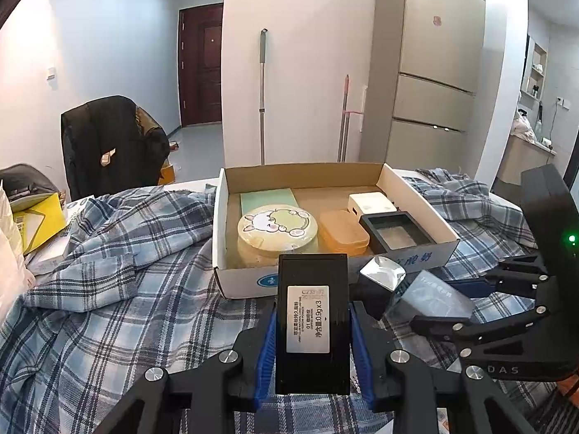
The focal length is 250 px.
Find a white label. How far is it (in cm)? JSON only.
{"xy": [308, 303], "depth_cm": 11.1}
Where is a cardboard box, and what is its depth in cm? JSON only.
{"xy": [321, 186], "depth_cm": 36.1}
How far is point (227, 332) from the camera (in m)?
0.18
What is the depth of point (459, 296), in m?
0.20
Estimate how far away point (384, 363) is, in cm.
7.4
